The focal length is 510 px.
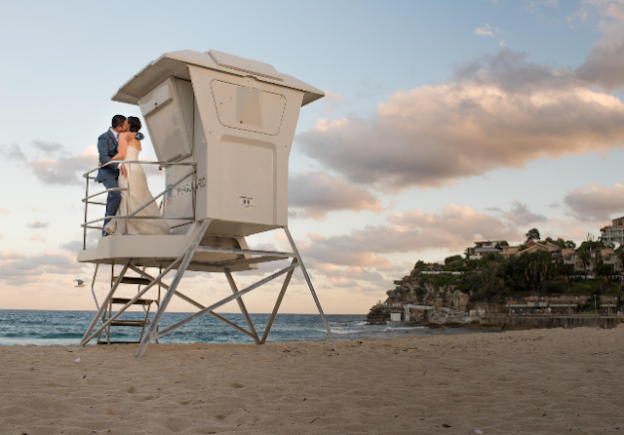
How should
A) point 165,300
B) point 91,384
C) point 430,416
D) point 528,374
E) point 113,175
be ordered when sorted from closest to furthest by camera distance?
point 430,416
point 91,384
point 528,374
point 165,300
point 113,175

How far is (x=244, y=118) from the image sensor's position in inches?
339

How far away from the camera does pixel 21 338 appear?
31.4 metres

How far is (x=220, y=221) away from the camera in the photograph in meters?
8.46

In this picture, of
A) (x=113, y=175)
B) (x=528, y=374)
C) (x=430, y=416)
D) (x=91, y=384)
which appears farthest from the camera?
(x=113, y=175)

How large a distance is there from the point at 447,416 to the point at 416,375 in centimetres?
197

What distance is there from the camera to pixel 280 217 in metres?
8.96

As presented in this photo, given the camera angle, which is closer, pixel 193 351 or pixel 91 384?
pixel 91 384

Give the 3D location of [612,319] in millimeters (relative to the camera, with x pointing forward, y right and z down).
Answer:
(51312, 30423, 10305)

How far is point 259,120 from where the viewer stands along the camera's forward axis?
8.80 meters

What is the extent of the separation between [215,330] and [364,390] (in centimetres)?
4082

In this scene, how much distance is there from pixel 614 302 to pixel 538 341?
72.6 m

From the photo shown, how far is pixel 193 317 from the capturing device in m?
7.94

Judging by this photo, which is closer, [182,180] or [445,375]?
[445,375]

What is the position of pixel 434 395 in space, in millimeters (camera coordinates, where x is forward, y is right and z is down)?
(5035, 1214, 1766)

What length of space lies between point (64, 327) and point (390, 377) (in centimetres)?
4811

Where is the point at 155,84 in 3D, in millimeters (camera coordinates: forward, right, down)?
(9031, -2786, -2369)

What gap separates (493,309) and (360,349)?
7654 cm

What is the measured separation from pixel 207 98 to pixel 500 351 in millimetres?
6603

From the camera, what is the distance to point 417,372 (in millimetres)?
6414

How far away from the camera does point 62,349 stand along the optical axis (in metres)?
8.41

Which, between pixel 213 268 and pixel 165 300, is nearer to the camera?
pixel 165 300

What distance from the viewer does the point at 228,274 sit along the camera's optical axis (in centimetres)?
1067
